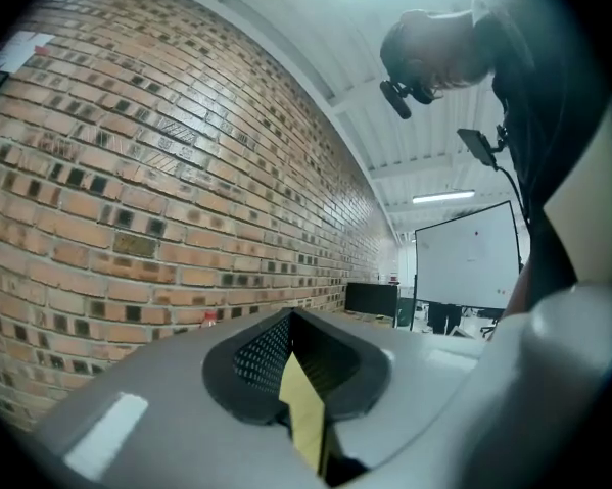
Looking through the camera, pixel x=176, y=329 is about 31 cm away.
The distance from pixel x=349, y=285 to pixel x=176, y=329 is 113 cm.
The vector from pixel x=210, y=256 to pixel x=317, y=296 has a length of 64 cm.
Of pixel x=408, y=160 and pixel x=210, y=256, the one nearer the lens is pixel x=210, y=256.
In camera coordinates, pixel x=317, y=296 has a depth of 88 cm.
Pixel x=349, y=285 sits 120 cm from the camera.
